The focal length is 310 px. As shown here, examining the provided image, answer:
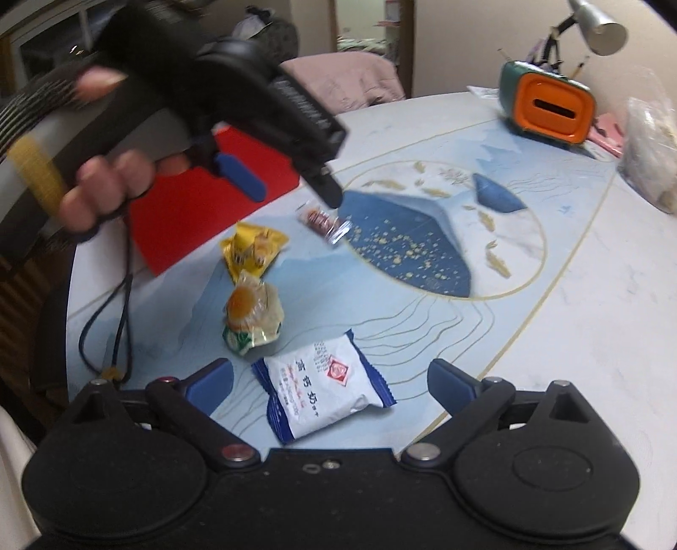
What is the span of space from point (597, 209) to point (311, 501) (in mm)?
524

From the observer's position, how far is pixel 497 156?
0.426m

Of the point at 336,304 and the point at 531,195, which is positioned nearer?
the point at 336,304

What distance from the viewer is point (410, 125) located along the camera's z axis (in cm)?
50.0

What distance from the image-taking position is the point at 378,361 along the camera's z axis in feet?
0.729

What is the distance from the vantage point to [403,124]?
0.504 metres

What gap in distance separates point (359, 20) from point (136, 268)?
153.10 inches

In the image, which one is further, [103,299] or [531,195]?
[531,195]

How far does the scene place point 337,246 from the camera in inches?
11.88

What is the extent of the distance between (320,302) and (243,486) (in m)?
0.214

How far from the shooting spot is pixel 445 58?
3.121 feet

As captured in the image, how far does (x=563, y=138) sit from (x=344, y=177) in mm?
481

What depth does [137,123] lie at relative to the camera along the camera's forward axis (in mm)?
110

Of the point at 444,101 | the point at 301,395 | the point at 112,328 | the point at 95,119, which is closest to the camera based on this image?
the point at 95,119

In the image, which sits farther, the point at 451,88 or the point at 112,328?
the point at 451,88

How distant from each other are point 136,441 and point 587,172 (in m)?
0.680

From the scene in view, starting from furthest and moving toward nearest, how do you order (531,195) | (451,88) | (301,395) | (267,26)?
1. (267,26)
2. (451,88)
3. (531,195)
4. (301,395)

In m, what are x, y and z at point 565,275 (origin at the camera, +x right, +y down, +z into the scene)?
(0.242, -0.013, 0.262)

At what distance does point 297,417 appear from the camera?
183 mm

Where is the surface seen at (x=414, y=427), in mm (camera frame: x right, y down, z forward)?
(53, 91, 188)

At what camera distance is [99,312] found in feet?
0.864

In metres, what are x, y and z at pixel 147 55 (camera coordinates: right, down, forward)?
(-0.079, -0.099, 0.089)

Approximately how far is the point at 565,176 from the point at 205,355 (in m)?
0.572
